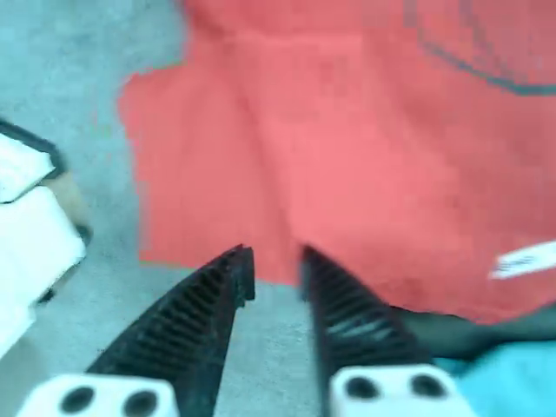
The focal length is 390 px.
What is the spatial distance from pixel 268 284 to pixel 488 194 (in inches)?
4.94

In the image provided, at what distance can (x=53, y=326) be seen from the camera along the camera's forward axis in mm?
275

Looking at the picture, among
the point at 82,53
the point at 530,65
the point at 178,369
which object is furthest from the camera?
the point at 82,53

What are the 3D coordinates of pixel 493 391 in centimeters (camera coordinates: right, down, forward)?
(11.2, 9.6, 20.1)

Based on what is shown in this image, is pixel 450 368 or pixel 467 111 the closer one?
pixel 467 111

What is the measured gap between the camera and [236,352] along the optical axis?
0.864 feet

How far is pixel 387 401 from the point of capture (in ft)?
0.239

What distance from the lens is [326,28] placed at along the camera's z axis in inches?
6.41

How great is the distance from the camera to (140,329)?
0.302 ft

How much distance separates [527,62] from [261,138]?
0.115 metres

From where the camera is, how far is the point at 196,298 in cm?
10.4

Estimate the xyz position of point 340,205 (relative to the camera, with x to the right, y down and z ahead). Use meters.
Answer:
(0.034, 0.001, 0.201)

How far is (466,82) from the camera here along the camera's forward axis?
0.545ft

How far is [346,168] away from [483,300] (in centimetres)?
10.1

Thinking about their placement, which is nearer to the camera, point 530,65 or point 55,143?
point 530,65

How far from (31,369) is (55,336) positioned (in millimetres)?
51

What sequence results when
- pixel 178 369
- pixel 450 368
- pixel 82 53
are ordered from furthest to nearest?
1. pixel 450 368
2. pixel 82 53
3. pixel 178 369

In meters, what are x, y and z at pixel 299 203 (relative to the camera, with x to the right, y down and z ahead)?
(0.014, 0.000, 0.204)

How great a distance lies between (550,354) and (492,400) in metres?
0.037

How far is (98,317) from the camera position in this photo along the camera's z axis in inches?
10.42

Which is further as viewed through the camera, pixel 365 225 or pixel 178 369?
pixel 365 225

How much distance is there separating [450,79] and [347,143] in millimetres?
50

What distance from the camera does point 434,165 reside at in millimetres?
185
